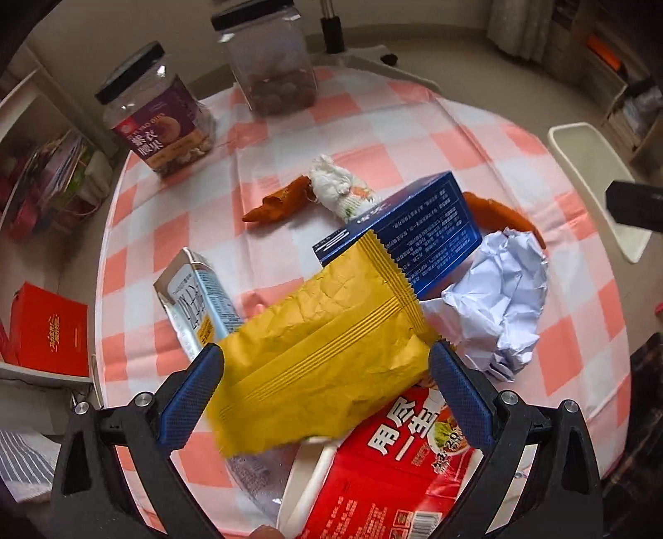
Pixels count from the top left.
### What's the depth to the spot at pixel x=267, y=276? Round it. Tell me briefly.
The depth of the spot at pixel x=267, y=276 is 0.21 metres.

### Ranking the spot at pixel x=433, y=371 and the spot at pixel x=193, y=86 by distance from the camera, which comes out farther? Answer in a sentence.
Of the spot at pixel x=433, y=371 and the spot at pixel x=193, y=86, the more distant from the viewpoint is the spot at pixel x=193, y=86.

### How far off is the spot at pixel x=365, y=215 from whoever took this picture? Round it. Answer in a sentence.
The spot at pixel x=365, y=215 lies at roughly 0.17 metres from the camera.

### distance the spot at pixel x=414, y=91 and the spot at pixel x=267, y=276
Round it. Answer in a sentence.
The spot at pixel x=267, y=276 lies at a distance from the spot at pixel x=414, y=91 of about 0.29 metres.

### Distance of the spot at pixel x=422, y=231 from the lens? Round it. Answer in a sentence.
The spot at pixel x=422, y=231 lies at roughly 0.14 metres from the camera.

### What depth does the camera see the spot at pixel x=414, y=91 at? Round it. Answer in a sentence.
The range from the camera to the spot at pixel x=414, y=91 is 0.25 metres.

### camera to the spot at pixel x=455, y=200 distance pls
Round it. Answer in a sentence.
From the lens, the spot at pixel x=455, y=200 is about 0.14 metres away.

